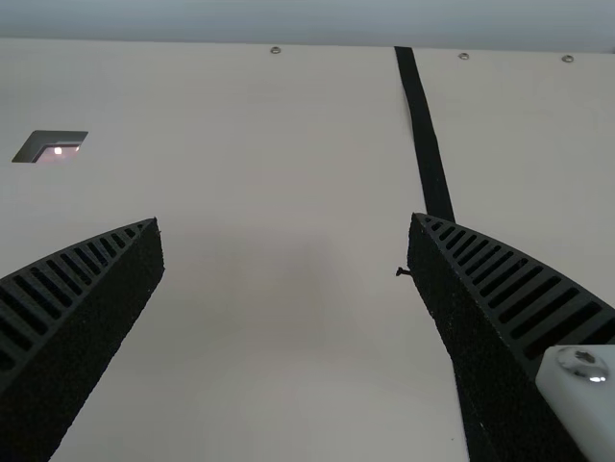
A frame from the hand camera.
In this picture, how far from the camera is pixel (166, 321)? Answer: The camera is 28.4 cm from pixel (166, 321).
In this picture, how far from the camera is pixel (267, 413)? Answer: The camera is 24.6 cm from pixel (267, 413).
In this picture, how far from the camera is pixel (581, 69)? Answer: The camera is 49.0 cm from pixel (581, 69).
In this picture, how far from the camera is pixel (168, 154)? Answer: The camera is 39.3 cm from pixel (168, 154).
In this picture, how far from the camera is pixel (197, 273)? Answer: The camera is 30.9 cm from pixel (197, 273).
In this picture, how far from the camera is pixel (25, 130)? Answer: The camera is 41.6 cm from pixel (25, 130).
